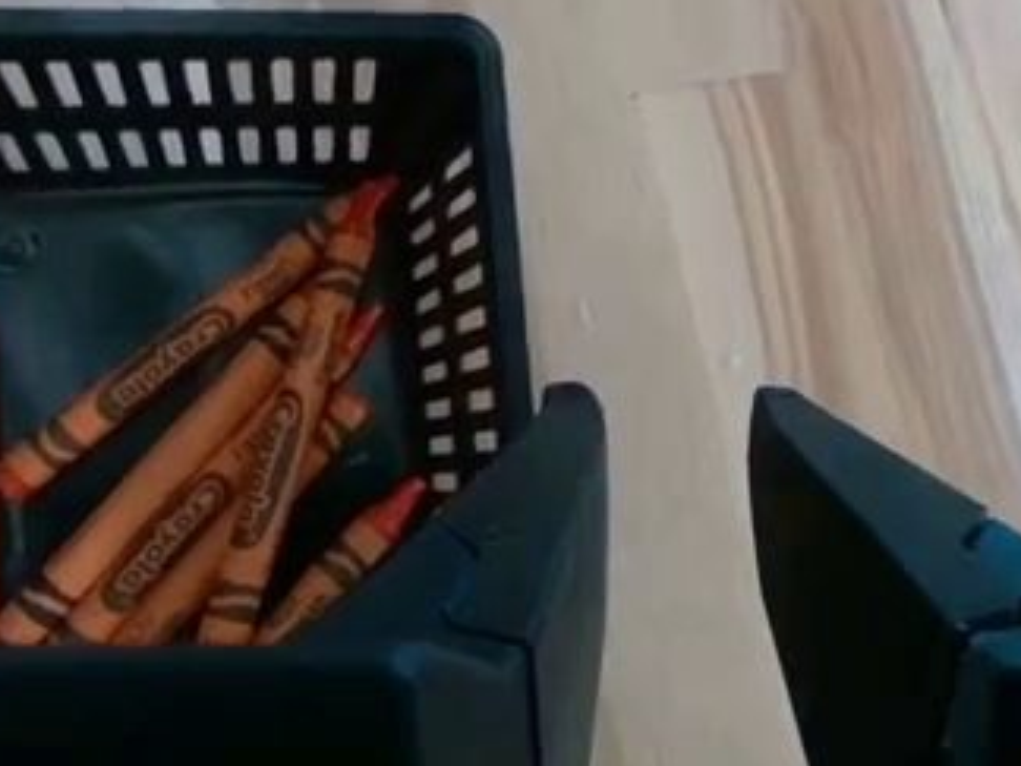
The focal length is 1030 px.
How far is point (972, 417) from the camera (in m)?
0.246
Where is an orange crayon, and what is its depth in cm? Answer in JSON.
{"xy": [89, 417], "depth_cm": 18.2}
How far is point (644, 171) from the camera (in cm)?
23.5
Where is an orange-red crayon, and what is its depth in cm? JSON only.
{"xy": [244, 477], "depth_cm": 19.0}
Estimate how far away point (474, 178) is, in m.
0.175
